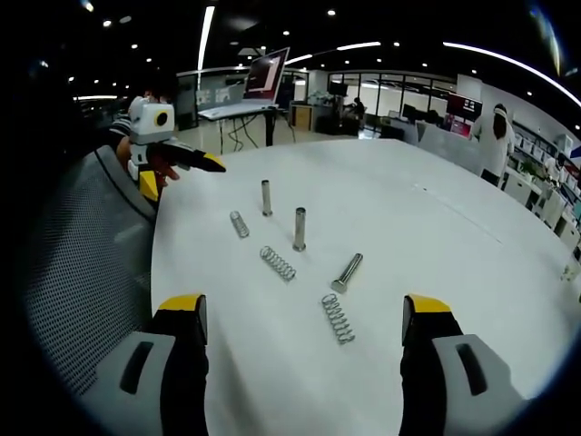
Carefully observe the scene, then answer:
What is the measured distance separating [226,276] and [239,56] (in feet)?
20.287

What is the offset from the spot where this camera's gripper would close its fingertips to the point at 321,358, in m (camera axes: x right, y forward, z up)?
(0.016, 0.007, -0.062)

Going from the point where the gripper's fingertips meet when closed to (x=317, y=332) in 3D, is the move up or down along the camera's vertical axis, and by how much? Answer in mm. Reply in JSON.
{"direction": "down", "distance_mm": 47}

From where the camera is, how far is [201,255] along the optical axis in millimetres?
230

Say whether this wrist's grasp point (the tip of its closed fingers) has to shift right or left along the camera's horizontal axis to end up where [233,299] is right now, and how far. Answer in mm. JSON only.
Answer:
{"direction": "left", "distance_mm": 72}

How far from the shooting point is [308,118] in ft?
15.134

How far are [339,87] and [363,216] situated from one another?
17.862 ft

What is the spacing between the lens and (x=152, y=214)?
29.3 cm

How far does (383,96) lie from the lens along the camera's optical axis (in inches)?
168.97

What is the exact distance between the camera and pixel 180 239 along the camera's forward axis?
25.4 centimetres

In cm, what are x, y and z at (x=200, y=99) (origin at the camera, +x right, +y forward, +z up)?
(-262.8, 397.0, 310.5)

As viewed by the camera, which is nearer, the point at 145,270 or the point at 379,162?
the point at 145,270

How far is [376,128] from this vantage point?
4.528 meters

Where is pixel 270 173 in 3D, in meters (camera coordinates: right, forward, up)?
(-0.071, 0.469, 0.104)

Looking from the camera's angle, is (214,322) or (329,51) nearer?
(214,322)

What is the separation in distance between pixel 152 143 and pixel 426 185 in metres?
0.655

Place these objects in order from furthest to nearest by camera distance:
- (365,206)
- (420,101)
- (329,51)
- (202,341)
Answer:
(329,51), (420,101), (365,206), (202,341)

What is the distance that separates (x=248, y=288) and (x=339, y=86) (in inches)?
222.29

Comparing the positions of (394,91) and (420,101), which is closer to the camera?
(420,101)

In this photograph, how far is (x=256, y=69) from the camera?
0.725 metres

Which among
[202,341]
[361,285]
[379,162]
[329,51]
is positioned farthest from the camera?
[329,51]

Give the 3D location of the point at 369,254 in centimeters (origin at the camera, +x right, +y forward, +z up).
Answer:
(9.6, 24.4, -5.3)

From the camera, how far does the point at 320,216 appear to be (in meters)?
0.316

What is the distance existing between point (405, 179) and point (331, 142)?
420mm

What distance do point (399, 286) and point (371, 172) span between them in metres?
0.389

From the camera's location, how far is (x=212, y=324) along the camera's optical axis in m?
0.153

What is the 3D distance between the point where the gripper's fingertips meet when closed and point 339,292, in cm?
8.2
